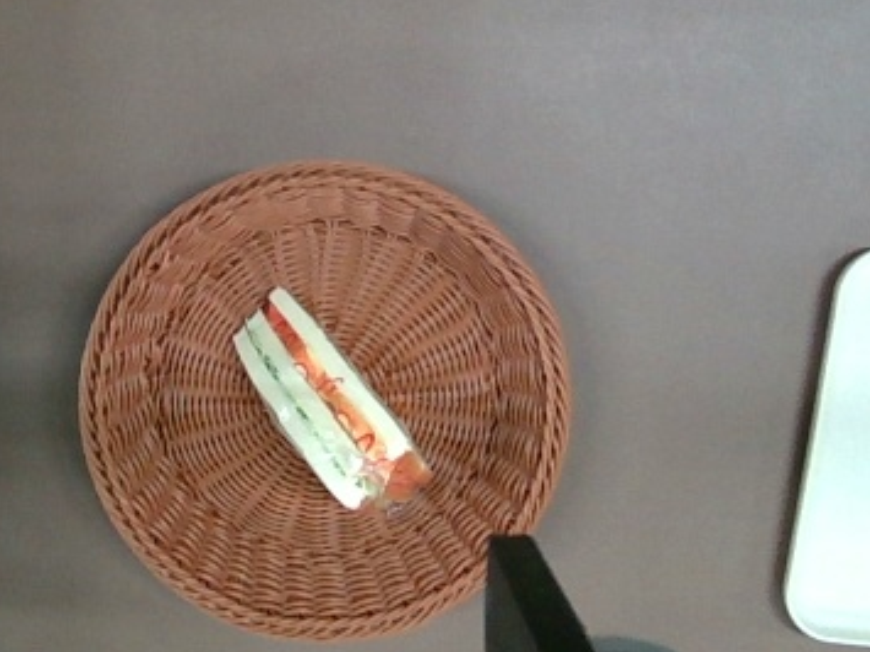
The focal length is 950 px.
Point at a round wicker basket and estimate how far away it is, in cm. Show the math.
Position in the image: (410, 280)
Edge pixels: (82, 400), (569, 400)
Size in pixels = 569 - 82 = 487 px
Actual size ≈ 29.3 cm
Distance = focal length · actual size / size in pixels = 950 · 29.3 / 487 = 57.2 cm
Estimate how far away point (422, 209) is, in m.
0.566
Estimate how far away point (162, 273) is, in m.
0.577
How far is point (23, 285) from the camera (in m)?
0.618
